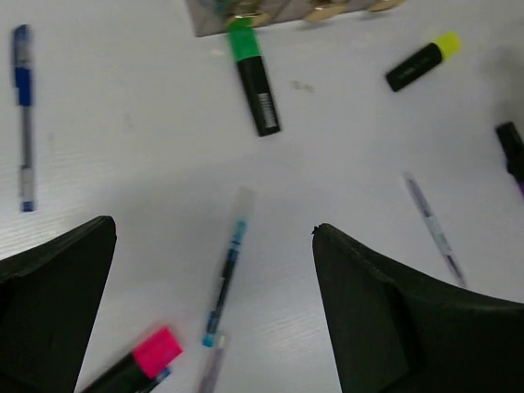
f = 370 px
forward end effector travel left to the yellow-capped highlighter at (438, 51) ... 0.296 meters
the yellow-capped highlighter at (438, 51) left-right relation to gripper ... right
